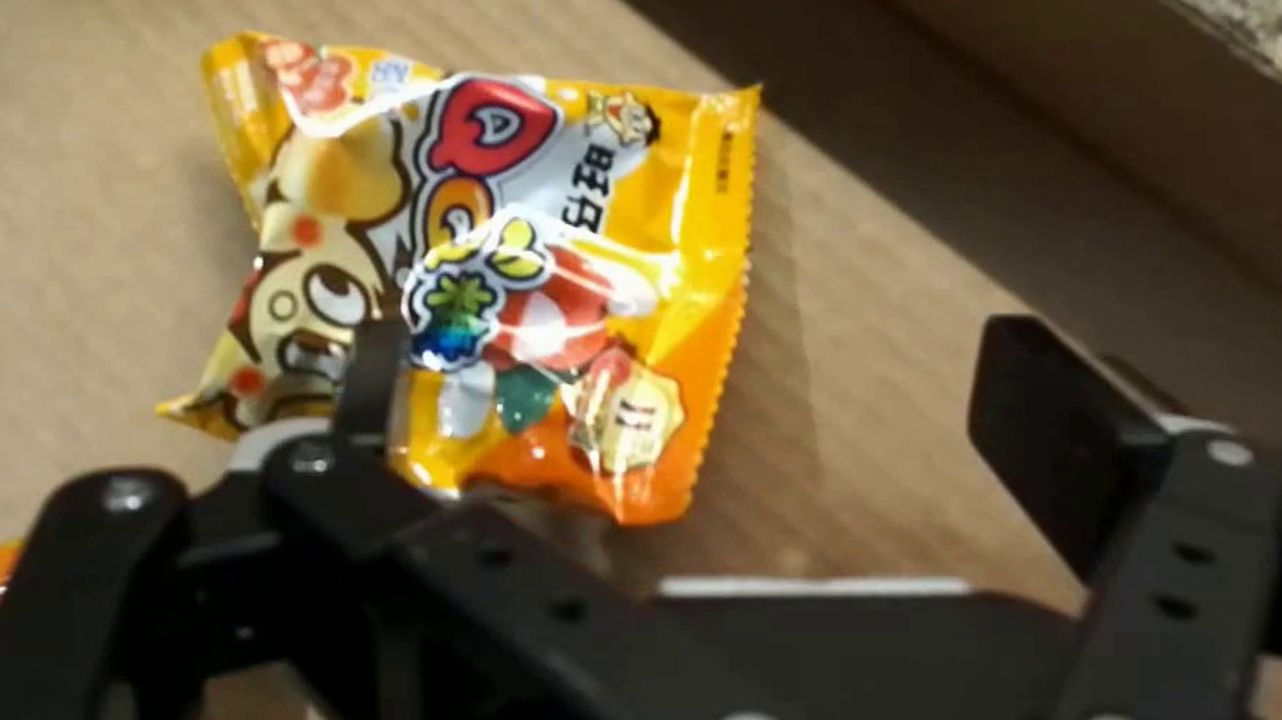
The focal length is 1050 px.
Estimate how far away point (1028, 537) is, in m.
0.187
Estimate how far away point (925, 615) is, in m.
0.094
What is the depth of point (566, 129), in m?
0.190
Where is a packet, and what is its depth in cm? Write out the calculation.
Pixel: (513, 210)
Edge pixels: (259, 252), (741, 312)
Size in the image = √((741 − 259)² + (312 − 252)²) = 486 px
Real size ≈ 8.4 cm
Distance from the camera = focal length × real size / size in the image = 1050 × 8.4 / 486 = 18.1 cm
